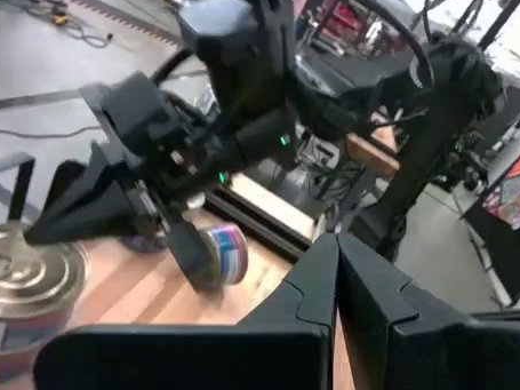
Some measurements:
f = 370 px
How far apart sideways are the gripper tips and the tin @ (12,283), and in what direction? left by 20.8 cm
Relative to the claw's center line in the wrist camera, how far up or down is the tin @ (12,283)? down by 8.9 cm
Moving forward 6.6 cm along where it's aimed, does the hand stay short of the tin @ (12,283)? (yes/no) yes
